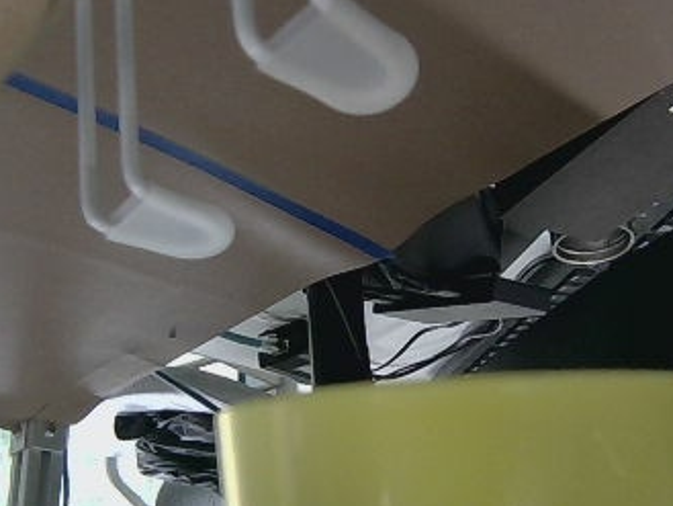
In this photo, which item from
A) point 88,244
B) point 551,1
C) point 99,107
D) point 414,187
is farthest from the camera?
point 88,244

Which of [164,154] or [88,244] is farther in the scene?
[88,244]

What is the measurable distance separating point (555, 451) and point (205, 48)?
12.19 inches

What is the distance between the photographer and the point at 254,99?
16.42 inches

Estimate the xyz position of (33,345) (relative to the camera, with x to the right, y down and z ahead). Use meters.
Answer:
(-0.198, 0.061, 0.636)

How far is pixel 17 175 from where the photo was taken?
46.4cm

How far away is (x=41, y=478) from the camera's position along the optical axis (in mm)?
738

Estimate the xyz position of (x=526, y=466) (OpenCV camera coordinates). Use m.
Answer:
(0.022, 0.025, 0.107)

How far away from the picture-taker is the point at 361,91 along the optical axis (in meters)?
0.16

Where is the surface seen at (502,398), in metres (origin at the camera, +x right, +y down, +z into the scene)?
(0.019, 0.017, 0.109)

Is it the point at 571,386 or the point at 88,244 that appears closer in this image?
the point at 571,386

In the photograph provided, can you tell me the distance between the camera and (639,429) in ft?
0.37

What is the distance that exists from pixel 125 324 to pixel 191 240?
1.388 feet

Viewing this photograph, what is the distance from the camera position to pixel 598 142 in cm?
51.4

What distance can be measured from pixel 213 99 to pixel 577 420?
1.081ft

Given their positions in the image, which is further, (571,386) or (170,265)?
(170,265)

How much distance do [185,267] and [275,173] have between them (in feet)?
0.37

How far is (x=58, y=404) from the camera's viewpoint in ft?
2.39

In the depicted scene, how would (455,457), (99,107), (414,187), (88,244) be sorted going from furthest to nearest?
(88,244) > (414,187) > (99,107) > (455,457)

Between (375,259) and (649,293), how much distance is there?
152mm

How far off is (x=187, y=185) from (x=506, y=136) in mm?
158

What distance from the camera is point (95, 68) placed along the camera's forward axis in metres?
0.40

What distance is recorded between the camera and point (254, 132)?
1.437 ft
